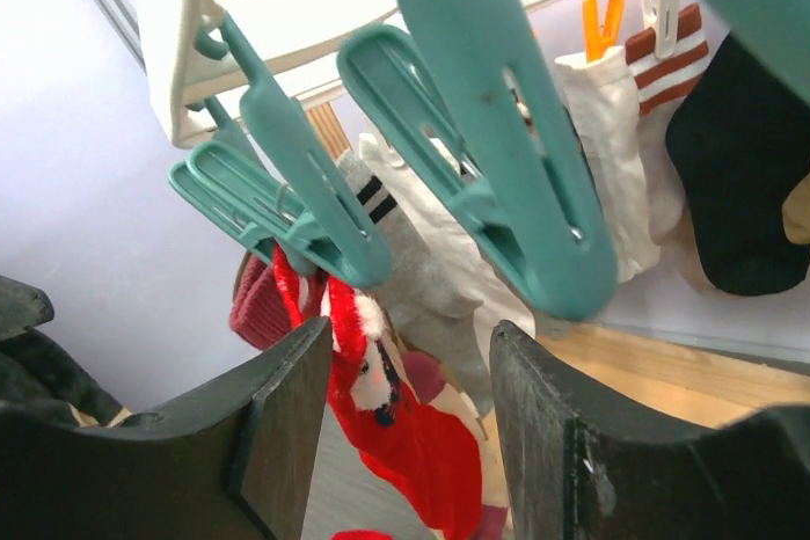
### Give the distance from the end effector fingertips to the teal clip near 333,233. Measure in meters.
0.045

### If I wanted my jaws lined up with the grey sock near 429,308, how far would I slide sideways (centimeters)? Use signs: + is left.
-1.3

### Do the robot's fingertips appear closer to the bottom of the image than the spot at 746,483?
no

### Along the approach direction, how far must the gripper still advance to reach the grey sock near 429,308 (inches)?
6.0

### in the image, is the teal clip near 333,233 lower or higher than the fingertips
higher

